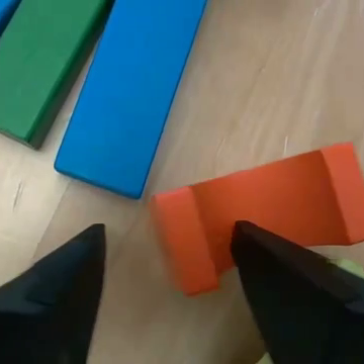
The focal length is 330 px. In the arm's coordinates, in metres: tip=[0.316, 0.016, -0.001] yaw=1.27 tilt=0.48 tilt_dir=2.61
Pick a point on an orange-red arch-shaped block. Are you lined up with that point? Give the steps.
Orange-red arch-shaped block: at (267, 211)
Where the gripper would land: (167, 242)
Error right in the picture: about 0.029 m
Error up in the picture: about 0.009 m
Picture right, in the arm's axes = (cos(yaw), sin(yaw)) = (cos(1.27), sin(1.27)) = (0.296, 0.955)
Picture up, in the arm's axes = (-sin(yaw), cos(yaw)) = (-0.955, 0.296)
Move = error right * picture right + error up * picture up = 0.029 * (0.296, 0.955) + 0.009 * (-0.955, 0.296) = (0.000, 0.030) m
Target = tip + move = (0.316, 0.016) + (0.000, 0.030) = (0.316, 0.046) m
Distance to move = sqrt(0.000^2 + 0.030^2) = 0.030 m
Lined up (within 0.02 m)? 0.030 >= 0.02, so no
